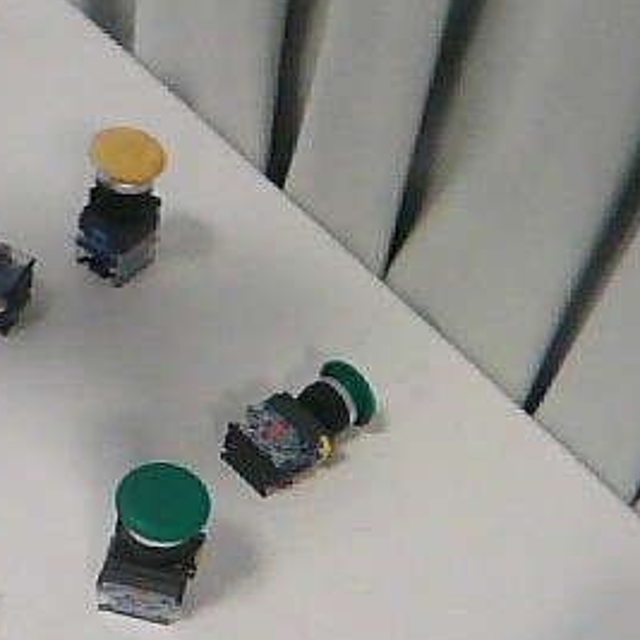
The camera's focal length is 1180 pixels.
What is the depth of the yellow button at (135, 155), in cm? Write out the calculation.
Real size ≈ 3.6 cm
Opposite edges: (92, 155), (166, 155)
Apparent size = 166 - 92 = 74 px
Depth = focal length * real size / apparent size = 1180 * 3.6 / 74 = 57.4 cm
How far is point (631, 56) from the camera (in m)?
0.507
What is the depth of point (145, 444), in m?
0.589
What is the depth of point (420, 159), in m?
0.669
